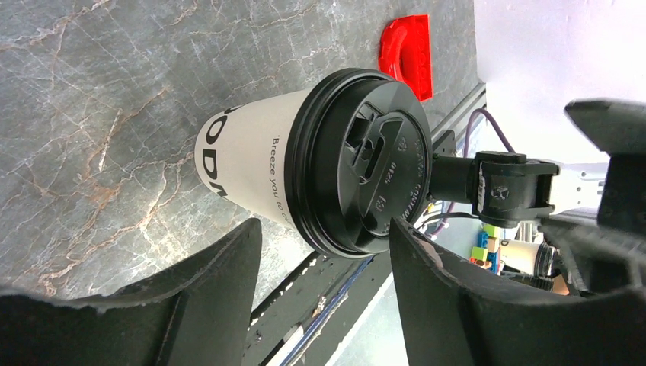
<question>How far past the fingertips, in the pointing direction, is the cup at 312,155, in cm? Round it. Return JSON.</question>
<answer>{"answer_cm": 1}</answer>
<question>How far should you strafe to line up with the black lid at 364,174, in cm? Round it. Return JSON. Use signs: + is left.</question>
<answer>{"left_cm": -2}</answer>
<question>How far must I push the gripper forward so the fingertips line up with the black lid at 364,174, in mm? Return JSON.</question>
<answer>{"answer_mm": 13}</answer>
